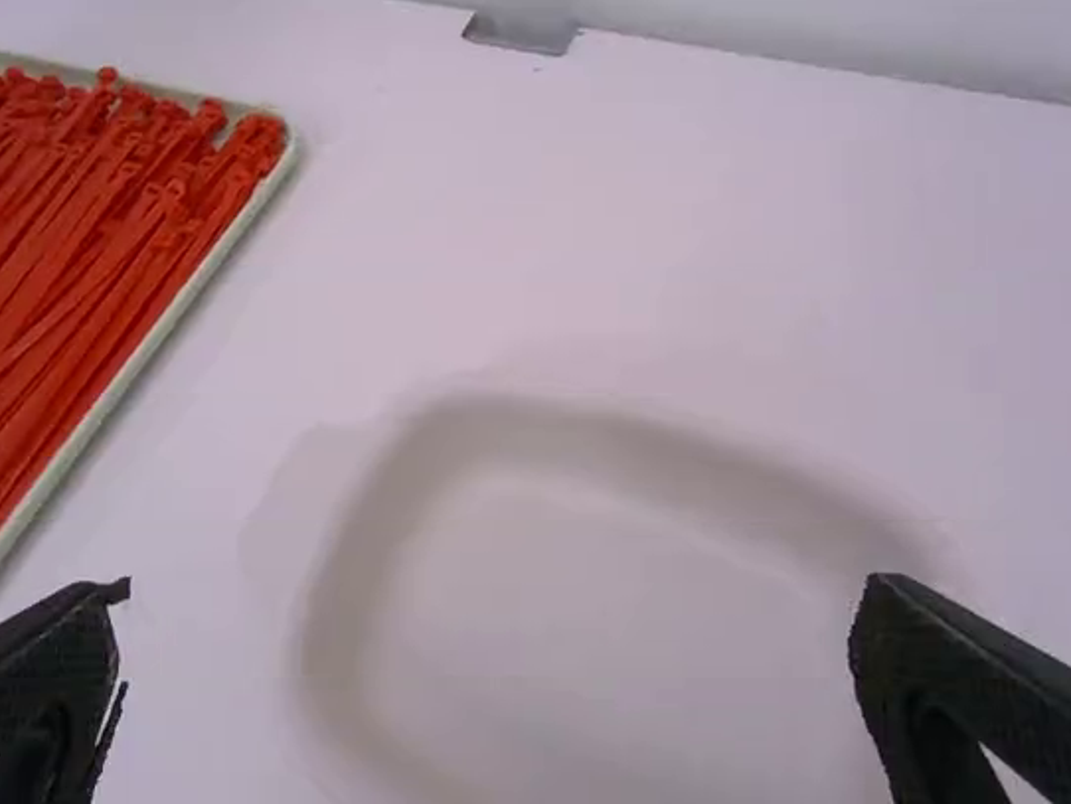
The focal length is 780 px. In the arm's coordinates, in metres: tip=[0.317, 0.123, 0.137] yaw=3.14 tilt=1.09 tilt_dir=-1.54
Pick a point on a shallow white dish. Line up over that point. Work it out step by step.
Shallow white dish: at (601, 607)
Going straight down, the gripper lands at: (531, 791)
Gap right in the picture ≈ 0.026 m
Gap up in the picture ≈ 0.054 m
Picture right, in the arm's axes = (cos(yaw), sin(yaw)) = (cos(3.14), sin(3.14)) = (-1.000, 0.002)
Picture up, in the arm's axes = (-sin(yaw), cos(yaw)) = (-0.002, -1.000)
Move = gap right × picture right + gap up × picture up = 0.026 × (-1.000, 0.002) + 0.054 × (-0.002, -1.000) = (-0.026, -0.054) m
Goal = tip + move = (0.317, 0.123) + (-0.026, -0.054) = (0.291, 0.069) m
Distance to move = √((-0.026)² + (-0.054)²) = 0.060 m
Lined up before the move (within 0.02 m)? 0.060 ≥ 0.02, so no
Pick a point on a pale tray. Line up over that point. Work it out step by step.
Pale tray: at (141, 358)
Going straight down, the gripper lands at: (531, 791)
Gap right in the picture ≈ -0.157 m
Gap up in the picture ≈ 0.159 m
Picture right, in the arm's axes = (cos(yaw), sin(yaw)) = (cos(3.14), sin(3.14)) = (-1.000, 0.002)
Picture up, in the arm's axes = (-sin(yaw), cos(yaw)) = (-0.002, -1.000)
Move = gap right × picture right + gap up × picture up = -0.157 × (-1.000, 0.002) + 0.159 × (-0.002, -1.000) = (0.157, -0.159) m
Goal = tip + move = (0.317, 0.123) + (0.157, -0.159) = (0.474, -0.036) m
Distance to move = √(0.157² + (-0.159)²) = 0.223 m
Lined up before the move (within 0.02 m)? 0.223 ≥ 0.02, so no
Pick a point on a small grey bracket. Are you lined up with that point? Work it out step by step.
Small grey bracket: at (520, 34)
Going straight down, the gripper lands at: (531, 791)
Gap right in the picture ≈ 0.009 m
Gap up in the picture ≈ 0.399 m
Picture right, in the arm's axes = (cos(yaw), sin(yaw)) = (cos(3.14), sin(3.14)) = (-1.000, 0.002)
Picture up, in the arm's axes = (-sin(yaw), cos(yaw)) = (-0.002, -1.000)
Move = gap right × picture right + gap up × picture up = 0.009 × (-1.000, 0.002) + 0.399 × (-0.002, -1.000) = (-0.010, -0.399) m
Goal = tip + move = (0.317, 0.123) + (-0.010, -0.399) = (0.307, -0.276) m
Distance to move = √((-0.010)² + (-0.399)²) = 0.399 m
Lined up (within 0.02 m)? 0.399 ≥ 0.02, so no
